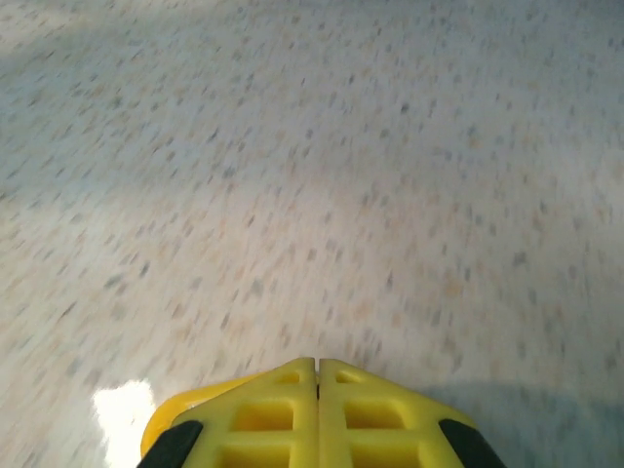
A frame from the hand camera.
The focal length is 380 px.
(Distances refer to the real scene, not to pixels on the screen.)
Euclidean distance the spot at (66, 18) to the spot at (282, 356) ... 21.4 cm
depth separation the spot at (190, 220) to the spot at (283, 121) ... 2.1 cm
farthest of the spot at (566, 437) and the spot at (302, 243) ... the spot at (302, 243)
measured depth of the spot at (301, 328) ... 11.1 cm
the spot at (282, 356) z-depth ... 10.8 cm
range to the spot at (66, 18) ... 20.0 cm
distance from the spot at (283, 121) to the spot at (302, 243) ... 5.6 cm
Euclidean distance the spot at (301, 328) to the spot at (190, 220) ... 5.5 cm
